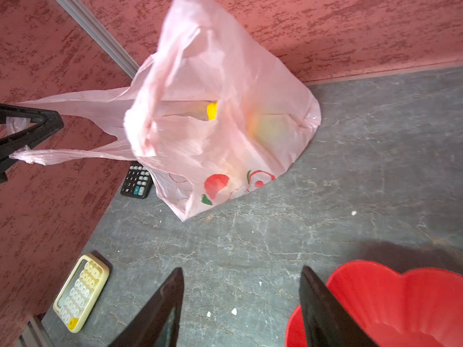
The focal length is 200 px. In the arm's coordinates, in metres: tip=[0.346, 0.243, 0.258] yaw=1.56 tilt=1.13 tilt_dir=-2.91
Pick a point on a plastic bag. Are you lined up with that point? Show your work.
Plastic bag: pixel (231, 151)
Going straight down, the gripper lands at: (315, 301)
Error right in the picture ≈ -0.057 m
Error up in the picture ≈ 0.169 m
Picture right, in the arm's axes = (cos(yaw), sin(yaw)) = (cos(1.56), sin(1.56)) = (0.011, 1.000)
Picture up, in the arm's axes = (-sin(yaw), cos(yaw)) = (-1.000, 0.011)
Move = error right × picture right + error up × picture up = -0.057 × (0.011, 1.000) + 0.169 × (-1.000, 0.011) = (-0.170, -0.055) m
Target = tip + move = (0.346, 0.243) + (-0.170, -0.055) = (0.176, 0.188) m
Distance to move = √((-0.170)² + (-0.055)²) = 0.179 m
Lined up (within 0.02 m)? 0.179 ≥ 0.02, so no
